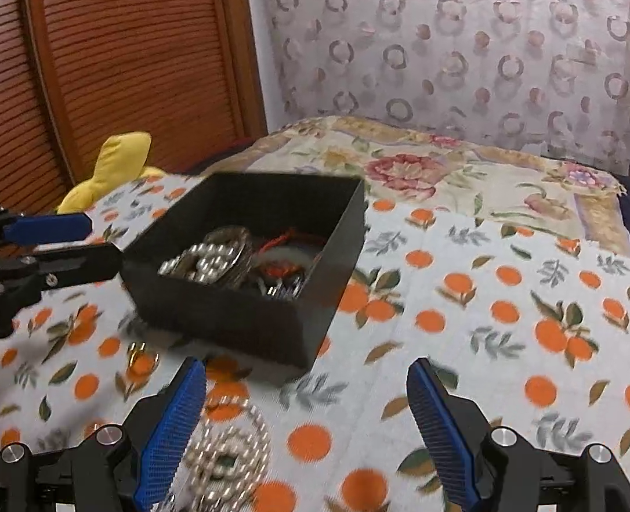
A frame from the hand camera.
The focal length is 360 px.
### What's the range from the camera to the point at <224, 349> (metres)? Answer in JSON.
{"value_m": 0.21}

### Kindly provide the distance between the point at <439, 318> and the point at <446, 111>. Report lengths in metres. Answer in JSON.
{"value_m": 1.93}

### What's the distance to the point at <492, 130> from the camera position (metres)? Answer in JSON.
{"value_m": 1.74}

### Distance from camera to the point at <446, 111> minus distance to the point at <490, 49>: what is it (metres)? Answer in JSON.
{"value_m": 0.32}

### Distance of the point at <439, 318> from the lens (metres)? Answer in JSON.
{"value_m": 0.21}

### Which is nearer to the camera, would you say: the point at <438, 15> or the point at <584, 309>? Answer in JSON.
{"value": "point at <584, 309>"}

